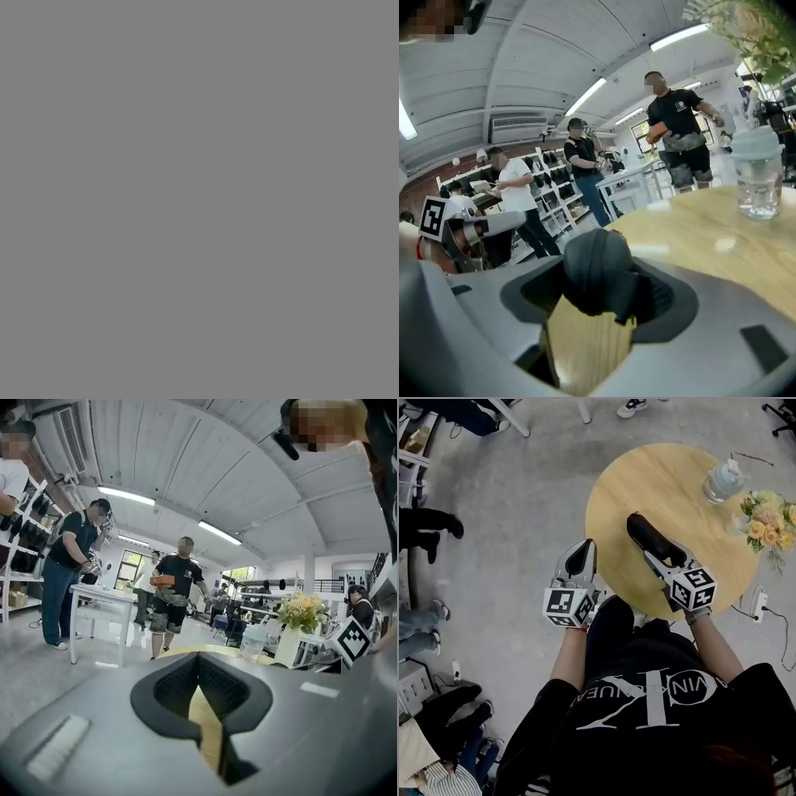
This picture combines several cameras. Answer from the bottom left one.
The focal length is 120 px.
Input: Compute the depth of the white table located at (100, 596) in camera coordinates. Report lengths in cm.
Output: ~89.9 centimeters.
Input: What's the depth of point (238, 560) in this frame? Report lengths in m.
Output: ~4.786 meters.
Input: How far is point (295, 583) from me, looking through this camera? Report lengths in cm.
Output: ~221.4 centimeters.
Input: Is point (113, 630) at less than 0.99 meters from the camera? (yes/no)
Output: No.
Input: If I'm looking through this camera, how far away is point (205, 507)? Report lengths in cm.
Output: ~227.6 centimeters.
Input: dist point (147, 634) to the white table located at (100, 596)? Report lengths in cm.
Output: ~174.2 centimeters.
